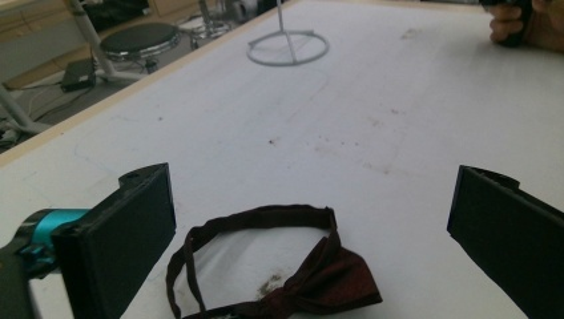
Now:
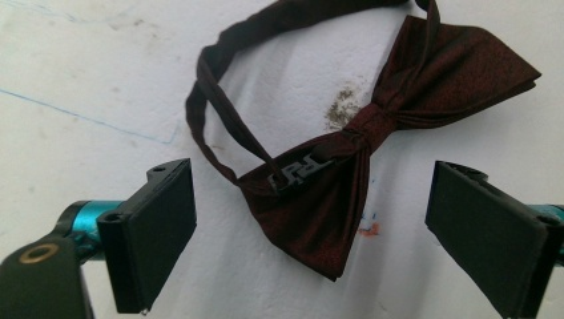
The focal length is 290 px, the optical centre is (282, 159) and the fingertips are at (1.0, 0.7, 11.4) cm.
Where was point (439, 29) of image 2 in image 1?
[339, 250]
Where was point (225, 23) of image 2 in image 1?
[220, 213]
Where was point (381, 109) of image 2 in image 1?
[284, 291]
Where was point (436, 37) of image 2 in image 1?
[336, 254]
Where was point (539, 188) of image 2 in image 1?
out of view
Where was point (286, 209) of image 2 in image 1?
out of view
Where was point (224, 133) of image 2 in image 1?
[186, 283]
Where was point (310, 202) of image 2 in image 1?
out of view
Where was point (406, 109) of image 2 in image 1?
[302, 296]
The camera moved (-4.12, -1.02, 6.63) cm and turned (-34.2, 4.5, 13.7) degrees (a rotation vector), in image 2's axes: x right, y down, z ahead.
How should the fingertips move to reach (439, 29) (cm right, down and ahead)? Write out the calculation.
Match in image 1: (339, 250)
Lens distortion: small
Corrected for the turn = (339, 250) rotated by (34.2, -4.5, -13.7) degrees = (314, 60)
Disparity in x = 314 - 439 = -125 px
Pixels from centre = 314 - 282 = 32 px
Depth = (focal length × move right - pixels from centre × move ahead) / disparity = (290 × (-4.12) - 32 × 6.63) / (-125) = (-1194.8 - 212.16) / (-125) = -1406.96 / (-125) = 11.3 cm
Right of the camera ≈ 6.3 cm
Down from the camera ≈ -5.1 cm
From the fingertips = (right, down, depth) - fingertips = (6.3, -5.1, 11.3) - (1.0, 0.7, 11.4) = (5.3, -5.8, -0.1) cm
Between the fingers? no
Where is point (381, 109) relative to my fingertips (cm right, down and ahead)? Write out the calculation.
Match in image 1: (284, 291)
Lens distortion: small
Corrected for the turn = (284, 291) rotated by (34.2, -4.5, -13.7) degrees = (270, 110)
Disparity in x = 270 - 381 = -111 px
Pixels from centre = 270 - 282 = -12 px
Depth = (focal length × move right - pixels from centre × move ahead) / disparity = (290 × (-4.12) - (-12) × 6.63) / (-111) = (-1194.8 - (-79.56)) / (-111) = -1115.24 / (-111) = 10.0 cm
Right of the camera = (x - centre x) × depth / focal length = (381 - 282) × 10.0 / 290 = 3.4 cm
Down from the camera = (y - centre y) × depth / focal length = (109 - 159) × 10.0 / 290 = -1.7 cm
From the fingertips = (right, down, depth) - fingertips = (3.4, -1.7, 10.0) - (1.0, 0.7, 11.4) = (2.4, -2.4, -1.4) cm
Between the fingers? no
